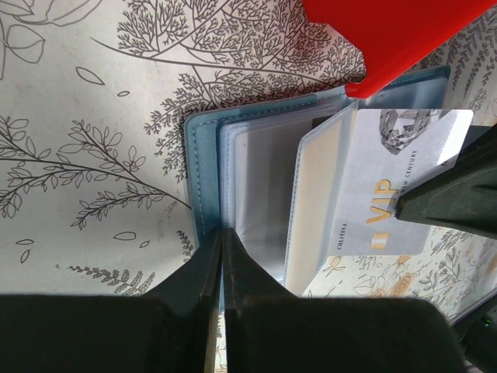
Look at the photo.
Operator: pointing line of jaws within 2 cm of the wallet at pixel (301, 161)
True or false?
Robot: False
Operator: How far does the hand need to go straight ahead to be even with the wallet? No need to be exact.
Robot: 1 cm
